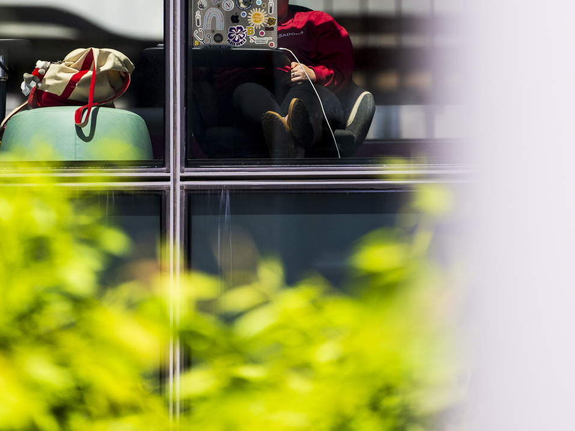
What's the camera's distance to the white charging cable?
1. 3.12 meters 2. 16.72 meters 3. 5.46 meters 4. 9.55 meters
1
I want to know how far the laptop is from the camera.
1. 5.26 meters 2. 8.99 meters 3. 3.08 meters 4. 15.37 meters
3
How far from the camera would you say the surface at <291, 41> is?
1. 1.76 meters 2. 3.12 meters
2
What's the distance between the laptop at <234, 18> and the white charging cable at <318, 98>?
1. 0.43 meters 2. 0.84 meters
1
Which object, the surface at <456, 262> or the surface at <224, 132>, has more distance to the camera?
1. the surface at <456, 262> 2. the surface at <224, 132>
2
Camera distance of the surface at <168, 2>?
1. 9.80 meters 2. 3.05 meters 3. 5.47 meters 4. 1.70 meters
2
